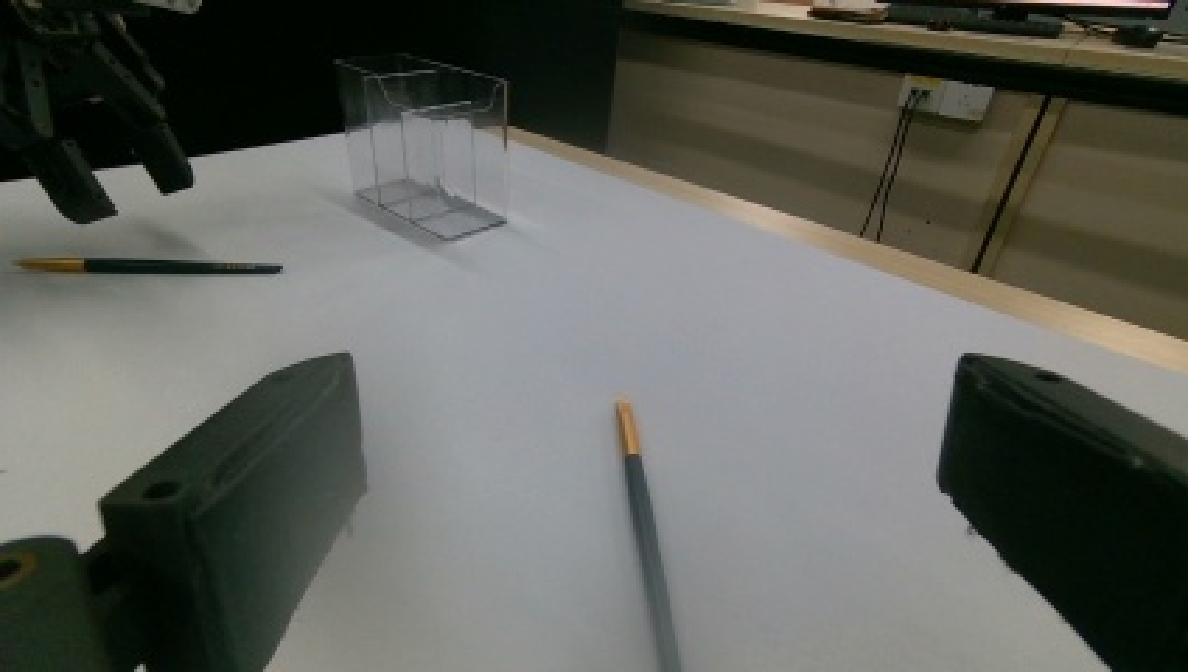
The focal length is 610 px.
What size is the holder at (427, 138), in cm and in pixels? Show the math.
True size ≈ 12.5 cm
Opposite edges: (423, 60), (423, 228)
Size in the image = 228 - 60 = 168 px
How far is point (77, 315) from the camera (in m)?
0.320
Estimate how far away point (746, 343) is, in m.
0.334
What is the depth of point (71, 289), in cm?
34.2
